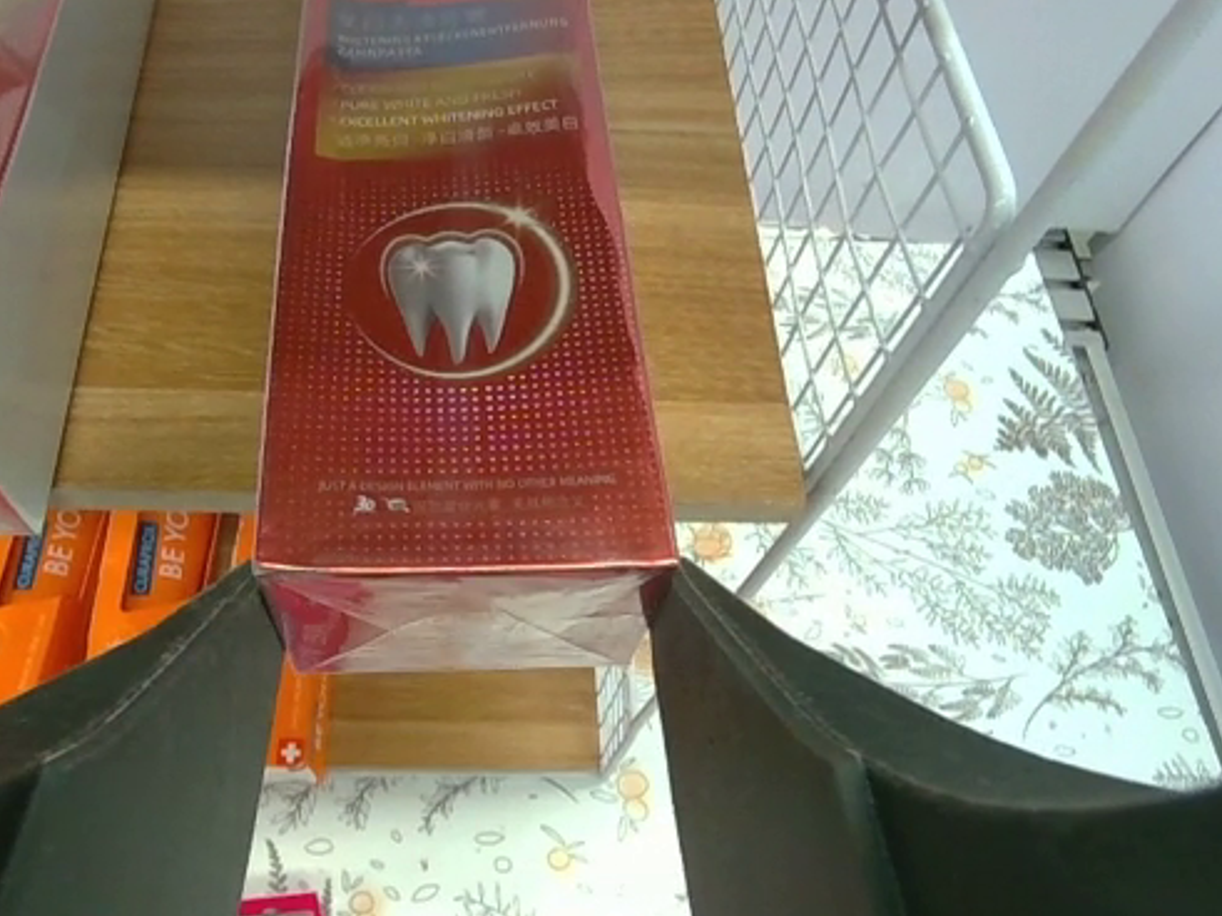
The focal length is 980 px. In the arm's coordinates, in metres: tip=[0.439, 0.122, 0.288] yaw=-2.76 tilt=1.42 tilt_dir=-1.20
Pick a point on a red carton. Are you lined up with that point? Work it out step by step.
Red carton: at (466, 496)
Where the gripper would land, going straight down: (467, 582)
Offset right in the image ≈ -0.001 m
Offset up in the image ≈ 0.003 m
Image right, in the arm's axes = (cos(yaw), sin(yaw)) = (cos(-2.76), sin(-2.76)) = (-0.928, -0.372)
Image up, in the arm's axes = (-sin(yaw), cos(yaw)) = (0.372, -0.928)
Move = offset right × image right + offset up × image up = -0.001 × (-0.928, -0.372) + 0.003 × (0.372, -0.928) = (0.002, -0.002) m
Target = tip + move = (0.439, 0.122) + (0.002, -0.002) = (0.441, 0.120) m
Distance to move = √(0.002² + (-0.002)²) = 0.003 m
Lined up (within 0.02 m)? 0.003 < 0.02, so yes
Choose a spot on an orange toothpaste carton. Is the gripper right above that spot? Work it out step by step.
Orange toothpaste carton: at (158, 558)
Where the gripper would land, going straight down: (467, 582)
Offset right in the image ≈ -0.119 m
Offset up in the image ≈ 0.107 m
Image right, in the arm's axes = (cos(yaw), sin(yaw)) = (cos(-2.76), sin(-2.76)) = (-0.928, -0.372)
Image up, in the arm's axes = (-sin(yaw), cos(yaw)) = (0.372, -0.928)
Move = offset right × image right + offset up × image up = -0.119 × (-0.928, -0.372) + 0.107 × (0.372, -0.928) = (0.150, -0.055) m
Target = tip + move = (0.439, 0.122) + (0.150, -0.055) = (0.589, 0.067) m
Distance to move = √(0.150² + (-0.055)²) = 0.160 m
Lined up (within 0.02 m)? 0.160 ≥ 0.02, so no
